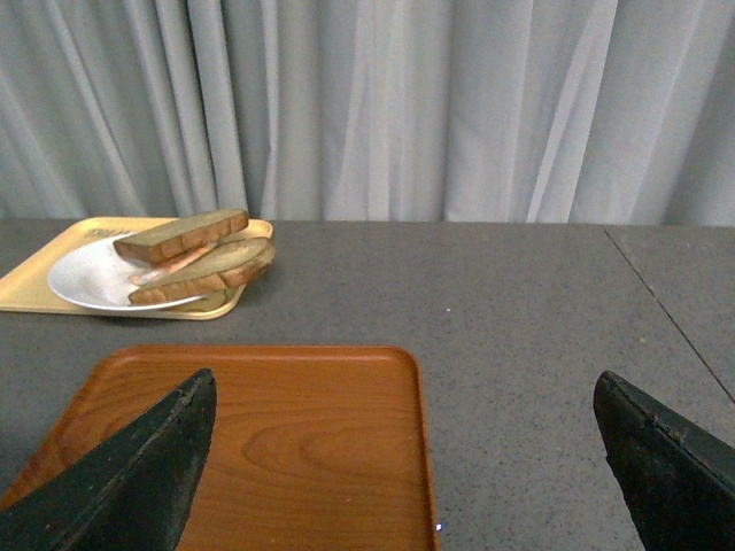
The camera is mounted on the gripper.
When you look at this photo, can you tell me which of the two, the spot at (296, 96) or the spot at (671, 315), is positioned farther away from the camera that took it? Reply in plain English. The spot at (296, 96) is deeper.
The spot at (192, 386) is how far from the camera (millimetres)? Reply in plain English. 90mm.
What's the distance from my viewpoint to the spot at (97, 428) (millimetres)? Reply in plain English. Close to 379mm.
What's the distance to the spot at (346, 371) from the camera position (millimetres)? Reply in plain English. The camera is 433mm from the spot at (346, 371).
Compute the norm of the vector from the spot at (296, 96) to the spot at (97, 428). Give it in millimetres. Reply in plain English. About 457mm, straight-line.
dist the spot at (346, 371) to the spot at (565, 126) (millimetres)? Reply in plain English. Around 420mm, point to point.
The spot at (565, 126) is how far from the camera (millimetres)? Reply in plain English. Somewhere near 580mm.
